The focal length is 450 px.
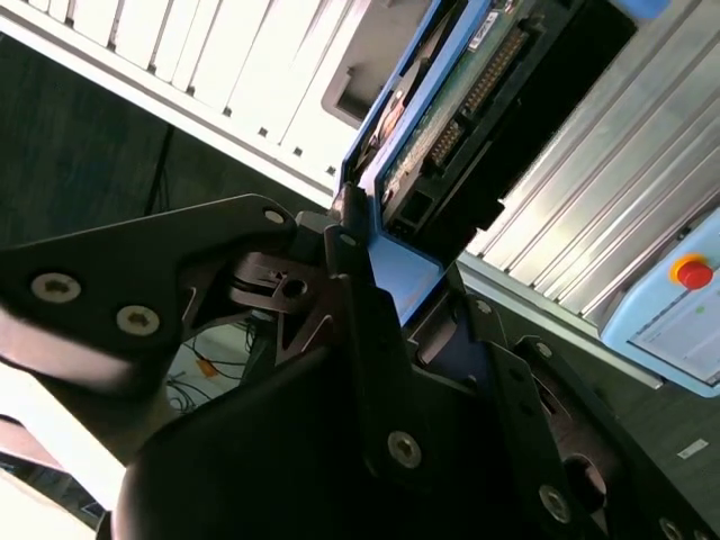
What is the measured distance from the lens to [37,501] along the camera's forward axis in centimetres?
28.9

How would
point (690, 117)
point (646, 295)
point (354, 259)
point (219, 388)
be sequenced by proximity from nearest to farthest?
point (354, 259)
point (690, 117)
point (646, 295)
point (219, 388)

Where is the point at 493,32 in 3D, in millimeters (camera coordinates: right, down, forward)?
(36, -64, 120)

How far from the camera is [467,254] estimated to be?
0.52 meters

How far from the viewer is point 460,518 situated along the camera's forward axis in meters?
0.07

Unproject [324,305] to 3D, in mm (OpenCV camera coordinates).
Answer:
(-8, 9, 103)

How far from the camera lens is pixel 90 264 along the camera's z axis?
0.08m

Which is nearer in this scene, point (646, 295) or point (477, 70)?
point (477, 70)

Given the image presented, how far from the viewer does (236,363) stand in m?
1.51

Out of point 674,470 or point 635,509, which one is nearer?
point 635,509

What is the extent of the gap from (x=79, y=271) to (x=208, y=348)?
1508 millimetres

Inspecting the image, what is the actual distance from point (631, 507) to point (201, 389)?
5.495ft

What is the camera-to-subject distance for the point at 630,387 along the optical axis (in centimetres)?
172.9

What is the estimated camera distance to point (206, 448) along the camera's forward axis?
6.0 centimetres

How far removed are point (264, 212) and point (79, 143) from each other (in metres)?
1.48

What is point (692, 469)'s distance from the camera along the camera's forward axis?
1.98m

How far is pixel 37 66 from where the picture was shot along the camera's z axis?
3.958 ft

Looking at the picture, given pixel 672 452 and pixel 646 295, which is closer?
pixel 646 295

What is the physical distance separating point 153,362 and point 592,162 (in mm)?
488

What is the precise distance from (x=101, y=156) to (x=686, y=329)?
1.46 meters

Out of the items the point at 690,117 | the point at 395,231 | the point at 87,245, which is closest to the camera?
the point at 87,245

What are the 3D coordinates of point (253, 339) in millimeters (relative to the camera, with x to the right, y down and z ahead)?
(-333, 231, 1413)

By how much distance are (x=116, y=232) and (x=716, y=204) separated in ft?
1.80
